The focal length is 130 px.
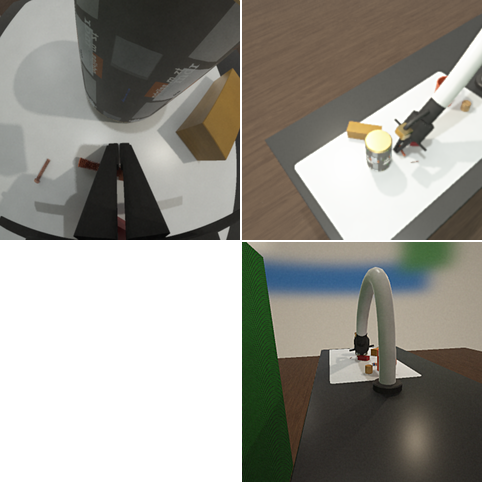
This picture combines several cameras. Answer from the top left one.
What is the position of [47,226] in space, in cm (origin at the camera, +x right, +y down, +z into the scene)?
(-6.3, 9.3, 7.7)

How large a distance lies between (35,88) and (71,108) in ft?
0.141

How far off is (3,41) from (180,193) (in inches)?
11.24

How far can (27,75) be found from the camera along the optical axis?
107mm

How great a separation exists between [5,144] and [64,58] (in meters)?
0.101

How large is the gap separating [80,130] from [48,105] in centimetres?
3.6

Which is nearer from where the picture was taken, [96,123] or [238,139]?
[96,123]

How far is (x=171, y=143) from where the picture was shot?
0.114 metres

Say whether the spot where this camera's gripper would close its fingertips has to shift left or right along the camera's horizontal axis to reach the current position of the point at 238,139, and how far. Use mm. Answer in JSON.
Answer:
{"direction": "right", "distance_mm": 167}

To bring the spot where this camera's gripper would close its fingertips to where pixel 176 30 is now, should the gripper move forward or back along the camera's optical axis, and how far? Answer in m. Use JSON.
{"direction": "back", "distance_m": 0.077}

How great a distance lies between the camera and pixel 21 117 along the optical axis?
0.318 ft

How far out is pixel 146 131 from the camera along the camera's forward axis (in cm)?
11.2

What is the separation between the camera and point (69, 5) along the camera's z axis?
5.70 inches

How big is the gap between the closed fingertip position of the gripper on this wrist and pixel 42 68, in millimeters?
106

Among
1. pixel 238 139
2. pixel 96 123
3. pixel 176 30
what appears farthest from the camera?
pixel 238 139

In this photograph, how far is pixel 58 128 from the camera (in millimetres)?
101

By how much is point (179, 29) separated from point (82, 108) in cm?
9.7

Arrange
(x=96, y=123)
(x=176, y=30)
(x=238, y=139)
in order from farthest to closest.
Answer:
(x=238, y=139), (x=96, y=123), (x=176, y=30)

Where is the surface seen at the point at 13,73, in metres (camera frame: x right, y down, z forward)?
(-0.114, -0.050, 0.105)

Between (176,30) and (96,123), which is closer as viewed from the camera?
(176,30)

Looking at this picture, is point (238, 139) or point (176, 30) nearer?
point (176, 30)

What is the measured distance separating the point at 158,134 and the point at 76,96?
79 mm

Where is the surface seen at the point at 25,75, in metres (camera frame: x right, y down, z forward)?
(-0.096, -0.045, 0.107)

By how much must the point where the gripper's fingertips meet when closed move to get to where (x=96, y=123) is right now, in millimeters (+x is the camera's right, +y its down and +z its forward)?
(-19, -17, 6)

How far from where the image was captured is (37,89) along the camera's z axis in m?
0.106

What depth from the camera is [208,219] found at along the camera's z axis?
99 millimetres

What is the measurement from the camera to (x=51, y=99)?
10.6cm
